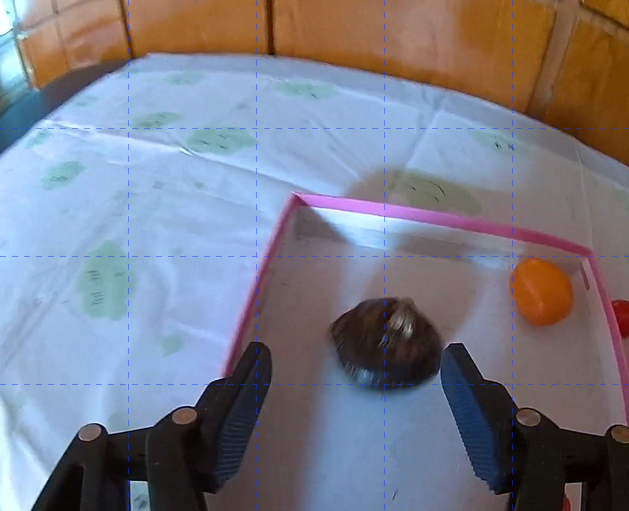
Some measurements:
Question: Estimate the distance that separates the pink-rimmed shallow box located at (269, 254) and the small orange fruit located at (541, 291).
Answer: Approximately 0.136 meters

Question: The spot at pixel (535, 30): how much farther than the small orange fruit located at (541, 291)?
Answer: Approximately 0.116 meters

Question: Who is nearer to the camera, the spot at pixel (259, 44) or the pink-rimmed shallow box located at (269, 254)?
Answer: The pink-rimmed shallow box located at (269, 254)

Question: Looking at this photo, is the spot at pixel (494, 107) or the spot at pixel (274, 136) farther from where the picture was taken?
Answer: The spot at pixel (494, 107)

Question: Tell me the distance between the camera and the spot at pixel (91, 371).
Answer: Approximately 0.150 meters

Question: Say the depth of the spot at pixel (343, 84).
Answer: Approximately 0.347 meters

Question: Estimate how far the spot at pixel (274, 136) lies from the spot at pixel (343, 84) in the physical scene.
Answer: Approximately 0.131 meters

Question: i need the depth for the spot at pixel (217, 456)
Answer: Approximately 0.066 meters

